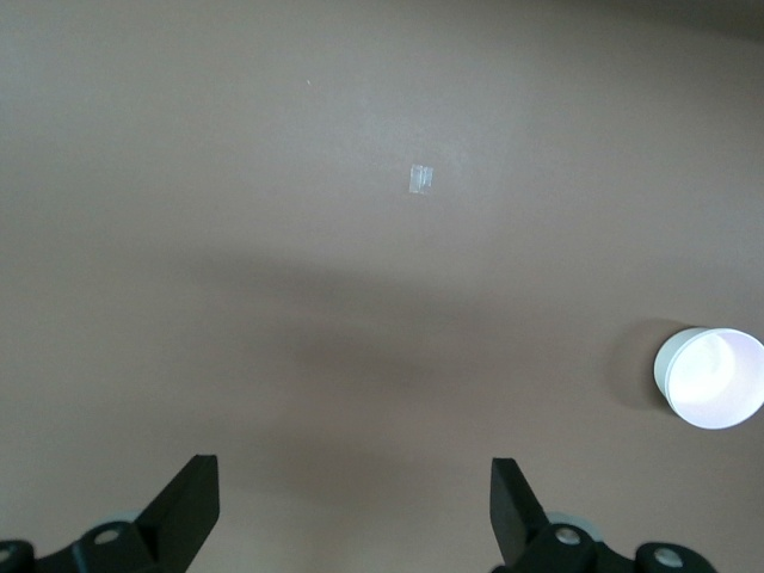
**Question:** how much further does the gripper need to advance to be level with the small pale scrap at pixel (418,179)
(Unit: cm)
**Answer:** 38.1

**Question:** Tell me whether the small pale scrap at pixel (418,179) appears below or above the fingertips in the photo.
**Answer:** above

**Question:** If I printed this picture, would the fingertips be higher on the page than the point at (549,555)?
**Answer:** yes

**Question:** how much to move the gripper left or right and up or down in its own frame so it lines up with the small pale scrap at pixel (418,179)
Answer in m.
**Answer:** right by 0.047, up by 0.158

